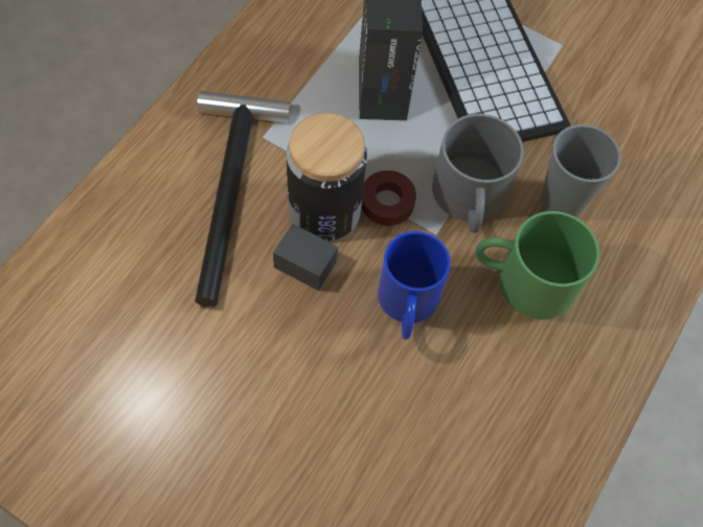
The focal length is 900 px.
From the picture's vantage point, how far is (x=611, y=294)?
1032mm

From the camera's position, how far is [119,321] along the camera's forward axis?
0.99 m

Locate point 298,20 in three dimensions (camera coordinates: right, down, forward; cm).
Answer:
(-6.9, -32.0, 118.9)

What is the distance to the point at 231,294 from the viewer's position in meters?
1.01

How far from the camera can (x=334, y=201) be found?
0.96 m

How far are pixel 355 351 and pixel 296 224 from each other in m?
0.16

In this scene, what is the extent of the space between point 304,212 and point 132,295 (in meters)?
0.21

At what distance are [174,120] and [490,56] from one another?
16.01 inches

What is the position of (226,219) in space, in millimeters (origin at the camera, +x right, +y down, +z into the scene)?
(-141, -50, 1021)

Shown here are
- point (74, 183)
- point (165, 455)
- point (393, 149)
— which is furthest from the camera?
point (74, 183)

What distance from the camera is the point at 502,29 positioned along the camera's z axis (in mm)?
1176

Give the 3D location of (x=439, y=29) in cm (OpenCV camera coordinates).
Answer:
(11.5, -30.3, 117.0)

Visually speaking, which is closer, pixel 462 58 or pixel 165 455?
pixel 165 455

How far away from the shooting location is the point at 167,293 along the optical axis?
39.55 inches

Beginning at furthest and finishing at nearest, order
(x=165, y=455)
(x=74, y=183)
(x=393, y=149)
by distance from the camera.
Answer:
(x=74, y=183), (x=393, y=149), (x=165, y=455)

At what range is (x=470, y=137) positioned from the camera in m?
1.06

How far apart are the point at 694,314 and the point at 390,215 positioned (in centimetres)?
113.0

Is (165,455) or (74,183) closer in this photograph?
(165,455)

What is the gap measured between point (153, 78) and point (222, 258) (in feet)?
4.09

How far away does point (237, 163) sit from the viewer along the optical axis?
1056mm

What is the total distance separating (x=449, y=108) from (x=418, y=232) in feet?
0.81

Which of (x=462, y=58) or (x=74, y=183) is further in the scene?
(x=74, y=183)

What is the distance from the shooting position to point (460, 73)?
114.0 centimetres
